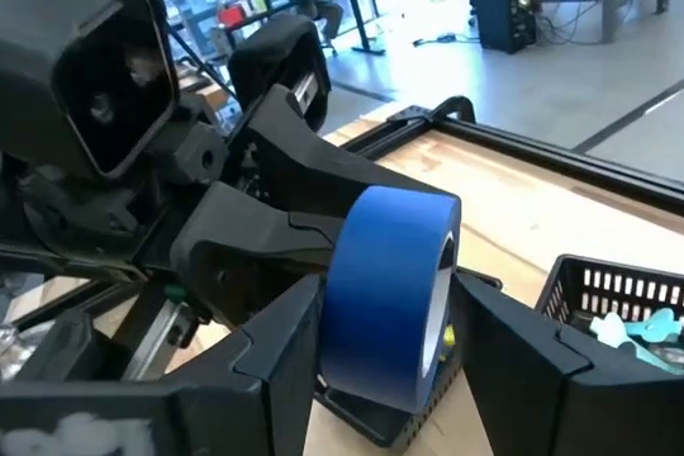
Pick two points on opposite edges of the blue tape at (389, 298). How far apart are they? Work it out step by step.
Actual size: about 5.5 cm
Edge pixels: (372, 400), (402, 189)
Size in pixels = sqrt((402 - 372)^2 + (400 - 189)^2) = 213 px
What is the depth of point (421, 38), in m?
4.040
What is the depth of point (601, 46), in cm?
282.3
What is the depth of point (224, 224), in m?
0.120
